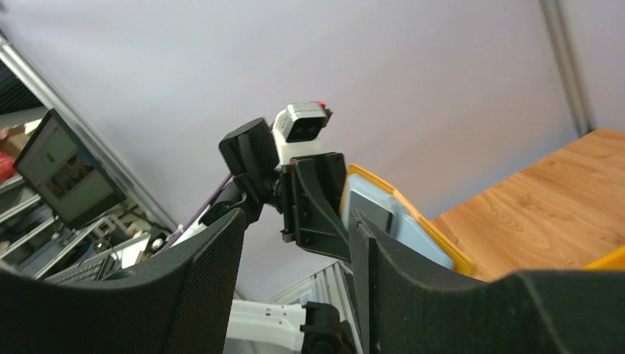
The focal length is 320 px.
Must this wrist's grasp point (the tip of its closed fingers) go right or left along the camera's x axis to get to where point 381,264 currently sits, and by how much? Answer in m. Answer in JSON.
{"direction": "right", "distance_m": 0.026}

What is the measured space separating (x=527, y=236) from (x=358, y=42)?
53.0 cm

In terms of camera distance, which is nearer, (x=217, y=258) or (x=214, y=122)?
(x=217, y=258)

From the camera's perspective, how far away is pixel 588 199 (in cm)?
61.7

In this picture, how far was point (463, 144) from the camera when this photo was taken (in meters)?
0.798

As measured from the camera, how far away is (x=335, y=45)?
692 mm

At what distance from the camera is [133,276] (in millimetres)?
72

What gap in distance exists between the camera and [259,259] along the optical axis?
2.869ft

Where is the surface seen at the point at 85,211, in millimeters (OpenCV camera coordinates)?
(-502, 81, 703)

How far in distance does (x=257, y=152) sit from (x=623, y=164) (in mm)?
743

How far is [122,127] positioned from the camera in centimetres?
71.4

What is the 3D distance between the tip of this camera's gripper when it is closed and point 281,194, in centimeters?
22.6

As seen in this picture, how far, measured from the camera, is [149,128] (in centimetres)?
71.9

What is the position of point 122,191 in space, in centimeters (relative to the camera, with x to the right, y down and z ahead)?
(-36.5, 3.2, 61.5)

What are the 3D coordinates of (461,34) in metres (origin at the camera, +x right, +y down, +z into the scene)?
(0.341, -0.315, 0.704)

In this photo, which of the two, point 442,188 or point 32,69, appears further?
point 442,188

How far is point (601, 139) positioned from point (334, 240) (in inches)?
30.70

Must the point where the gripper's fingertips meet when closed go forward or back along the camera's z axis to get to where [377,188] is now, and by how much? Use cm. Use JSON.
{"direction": "forward", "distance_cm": 13.3}

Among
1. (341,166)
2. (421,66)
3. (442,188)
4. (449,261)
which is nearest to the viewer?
(449,261)

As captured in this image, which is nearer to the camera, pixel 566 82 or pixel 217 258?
pixel 217 258

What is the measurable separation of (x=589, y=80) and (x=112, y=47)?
1061 millimetres

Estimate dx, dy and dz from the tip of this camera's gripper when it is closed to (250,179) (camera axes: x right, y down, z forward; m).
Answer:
(-0.071, -0.014, 0.266)

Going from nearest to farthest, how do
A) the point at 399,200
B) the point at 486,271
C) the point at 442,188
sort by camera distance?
the point at 399,200 → the point at 486,271 → the point at 442,188

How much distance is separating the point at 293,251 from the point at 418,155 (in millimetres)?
418

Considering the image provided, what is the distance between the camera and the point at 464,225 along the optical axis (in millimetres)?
742

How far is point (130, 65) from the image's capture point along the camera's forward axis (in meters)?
0.669

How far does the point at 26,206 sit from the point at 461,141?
4846 millimetres
